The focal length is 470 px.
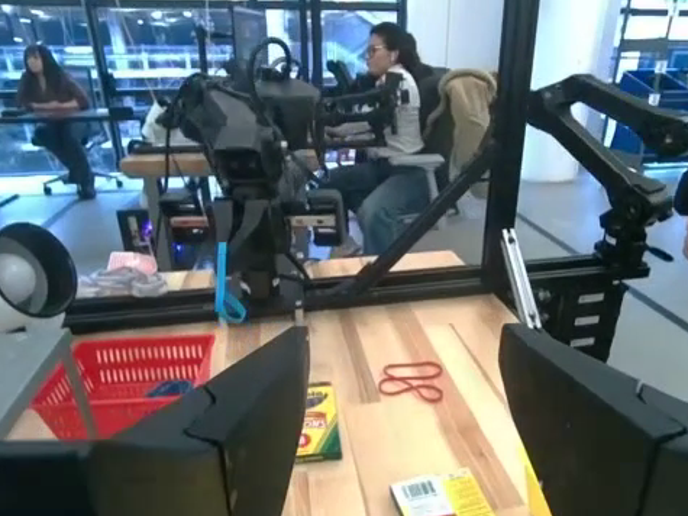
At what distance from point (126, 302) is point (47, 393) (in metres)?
0.248

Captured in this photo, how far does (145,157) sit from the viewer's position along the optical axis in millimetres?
1881

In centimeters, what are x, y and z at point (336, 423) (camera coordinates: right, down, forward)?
(-0.7, 16.5, 46.5)

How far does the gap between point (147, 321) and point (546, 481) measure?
665 millimetres

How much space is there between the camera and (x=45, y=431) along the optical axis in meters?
0.484

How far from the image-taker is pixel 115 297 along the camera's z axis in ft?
2.327

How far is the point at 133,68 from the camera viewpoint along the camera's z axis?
3619 mm

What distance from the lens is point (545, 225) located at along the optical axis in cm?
332.1

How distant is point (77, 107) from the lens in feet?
11.841

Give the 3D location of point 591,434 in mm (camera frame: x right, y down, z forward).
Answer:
(38, 27, 69)

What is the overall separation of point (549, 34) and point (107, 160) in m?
3.654

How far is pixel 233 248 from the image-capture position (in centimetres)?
41.5

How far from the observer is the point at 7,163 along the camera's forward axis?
3.832 meters

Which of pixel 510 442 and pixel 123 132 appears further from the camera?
pixel 123 132

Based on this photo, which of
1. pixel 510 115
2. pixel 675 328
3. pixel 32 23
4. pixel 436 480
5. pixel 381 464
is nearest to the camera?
pixel 436 480

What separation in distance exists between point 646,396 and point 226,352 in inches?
22.93

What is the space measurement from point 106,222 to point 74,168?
0.670 metres

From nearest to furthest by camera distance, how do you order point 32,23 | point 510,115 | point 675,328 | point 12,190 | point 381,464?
point 381,464 → point 510,115 → point 675,328 → point 32,23 → point 12,190

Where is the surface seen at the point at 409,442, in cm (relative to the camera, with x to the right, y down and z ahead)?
(6.4, 18.0, 45.1)

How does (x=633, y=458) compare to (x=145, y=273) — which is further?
(x=145, y=273)

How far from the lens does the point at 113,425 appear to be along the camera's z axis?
451mm

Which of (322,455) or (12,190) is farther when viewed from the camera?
(12,190)

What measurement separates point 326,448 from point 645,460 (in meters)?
0.412
